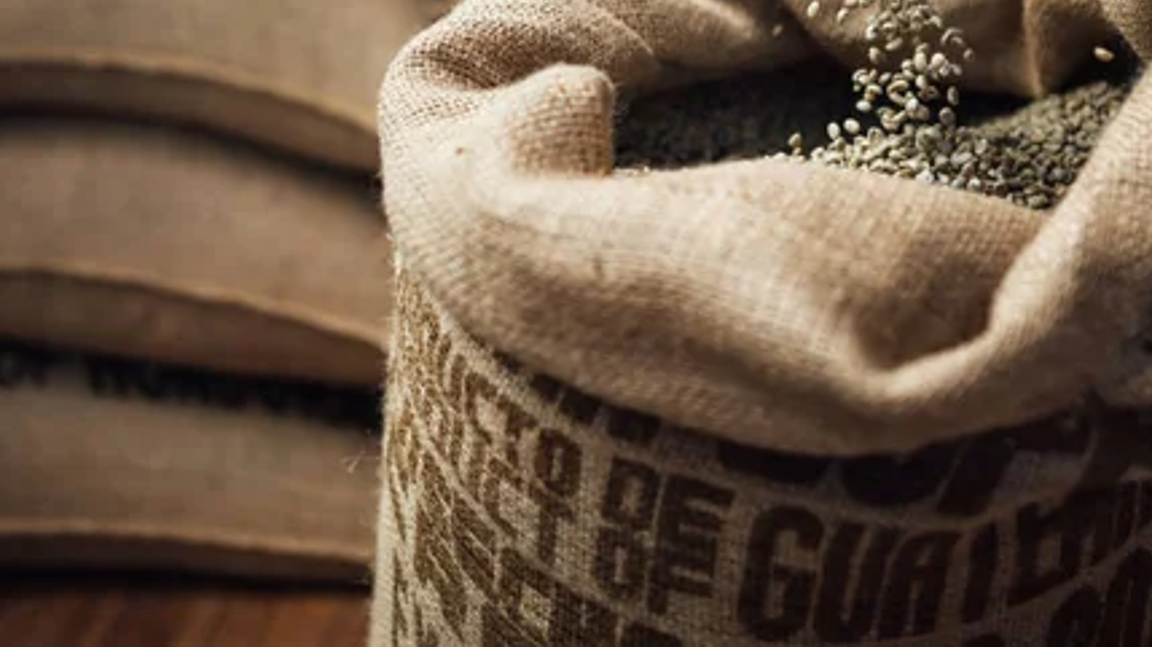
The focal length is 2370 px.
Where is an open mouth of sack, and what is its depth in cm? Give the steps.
Location: (820, 111)
Edges: (621, 116), (1099, 132)
Apparent size = sqrt((1099 - 621)^2 + (132 - 116)^2) = 478 px
True size ≈ 27.8 cm
Depth = focal length * true size / apparent size = 2370 * 27.8 / 478 = 137.8 cm
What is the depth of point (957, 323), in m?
1.107
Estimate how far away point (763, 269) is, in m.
1.060
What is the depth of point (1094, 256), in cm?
106.5
